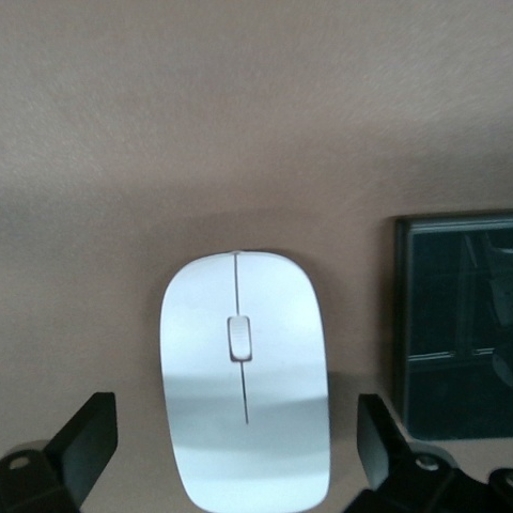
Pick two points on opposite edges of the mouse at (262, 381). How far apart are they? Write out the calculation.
Actual span ≈ 5.4 cm
Edges: (164, 387), (326, 378)
Apparent span = √((326 − 164)² + (387 − 378)²) = 162 px
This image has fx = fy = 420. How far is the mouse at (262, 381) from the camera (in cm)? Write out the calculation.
Depth = focal length × actual span / apparent span = 420 × 5.4 / 162 = 14.0 cm
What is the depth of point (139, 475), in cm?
17.3
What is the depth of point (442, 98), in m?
0.131
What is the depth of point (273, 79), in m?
0.131
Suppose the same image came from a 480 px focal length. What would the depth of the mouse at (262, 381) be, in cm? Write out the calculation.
Depth = focal length × actual span / apparent span = 480 × 5.4 / 162 = 16.0 cm
